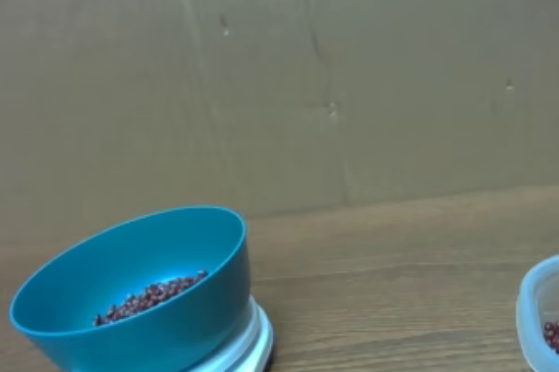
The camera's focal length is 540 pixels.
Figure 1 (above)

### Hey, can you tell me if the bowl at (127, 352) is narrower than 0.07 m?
No

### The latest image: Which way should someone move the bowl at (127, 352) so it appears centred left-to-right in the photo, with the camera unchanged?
Right

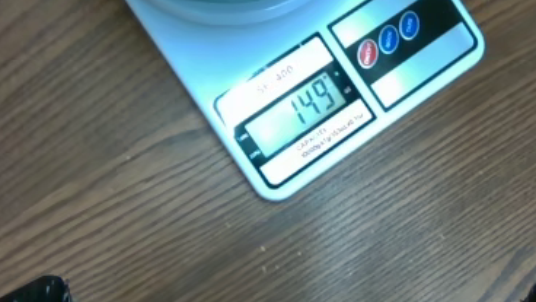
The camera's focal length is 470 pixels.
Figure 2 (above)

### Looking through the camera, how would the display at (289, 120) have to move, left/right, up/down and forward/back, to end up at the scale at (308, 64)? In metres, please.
0.010 m to the right / 0.029 m up / 0.003 m forward

